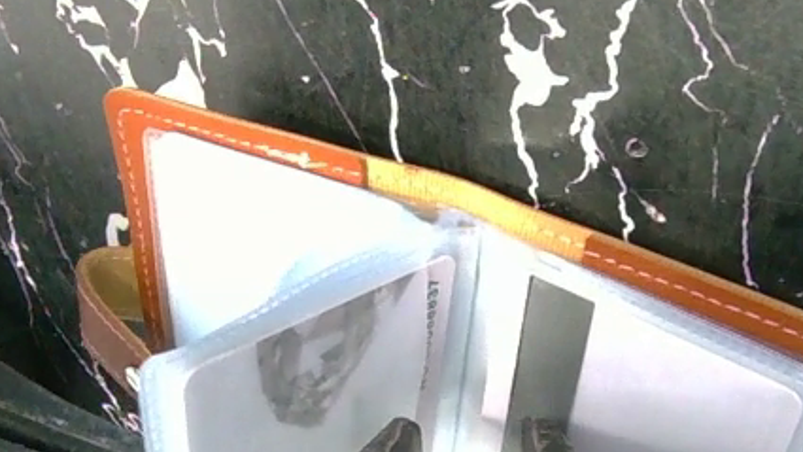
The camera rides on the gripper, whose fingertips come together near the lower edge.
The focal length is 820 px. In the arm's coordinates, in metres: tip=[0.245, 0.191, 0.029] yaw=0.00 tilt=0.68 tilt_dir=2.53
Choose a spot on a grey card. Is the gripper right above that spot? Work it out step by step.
Grey card: pixel (552, 360)
Where the gripper would land: (492, 412)
Offset right in the picture ≈ 0.013 m
Offset up in the picture ≈ 0.016 m
Picture right, in the arm's axes = (cos(yaw), sin(yaw)) = (cos(0.00), sin(0.00)) = (1.000, 0.000)
Picture up, in the arm's axes = (-sin(yaw), cos(yaw)) = (0.000, 1.000)
Move = offset right × picture right + offset up × picture up = 0.013 × (1.000, 0.000) + 0.016 × (0.000, 1.000) = (0.013, 0.016) m
Goal = tip + move = (0.245, 0.191) + (0.013, 0.016) = (0.258, 0.207) m
Distance to move = √(0.013² + 0.016²) = 0.021 m
Lined up (within 0.02 m)? 0.021 ≥ 0.02, so no
